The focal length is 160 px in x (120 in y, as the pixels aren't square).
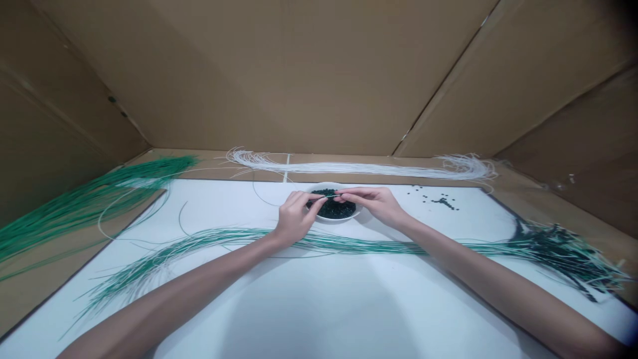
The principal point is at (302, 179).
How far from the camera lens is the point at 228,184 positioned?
1.275 ft

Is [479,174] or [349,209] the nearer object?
[349,209]

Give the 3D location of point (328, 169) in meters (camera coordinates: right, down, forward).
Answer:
(0.073, -0.036, 0.445)

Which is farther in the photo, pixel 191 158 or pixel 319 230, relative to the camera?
pixel 191 158

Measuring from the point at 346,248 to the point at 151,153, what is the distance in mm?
639

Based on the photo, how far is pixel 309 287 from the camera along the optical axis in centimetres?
22.1

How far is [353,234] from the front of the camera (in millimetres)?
290

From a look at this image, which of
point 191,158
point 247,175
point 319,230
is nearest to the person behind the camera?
point 319,230

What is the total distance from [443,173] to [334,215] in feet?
1.245

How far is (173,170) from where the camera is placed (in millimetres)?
413

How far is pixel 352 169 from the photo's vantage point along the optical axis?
441 mm

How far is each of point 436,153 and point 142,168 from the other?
2.874ft

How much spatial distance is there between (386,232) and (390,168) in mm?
250

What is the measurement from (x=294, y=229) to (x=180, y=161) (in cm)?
42.7

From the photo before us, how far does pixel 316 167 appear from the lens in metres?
0.450

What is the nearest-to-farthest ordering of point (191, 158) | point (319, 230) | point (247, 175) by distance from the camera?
point (319, 230)
point (247, 175)
point (191, 158)

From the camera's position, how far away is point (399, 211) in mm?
237

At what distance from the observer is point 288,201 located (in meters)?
0.251

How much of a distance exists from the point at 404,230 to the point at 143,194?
51.9 cm

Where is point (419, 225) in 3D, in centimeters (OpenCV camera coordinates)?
(16.7, 8.9, 22.5)

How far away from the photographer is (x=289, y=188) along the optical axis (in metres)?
0.382

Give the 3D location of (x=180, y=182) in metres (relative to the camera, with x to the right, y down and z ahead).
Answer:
(-0.299, 0.013, 0.385)
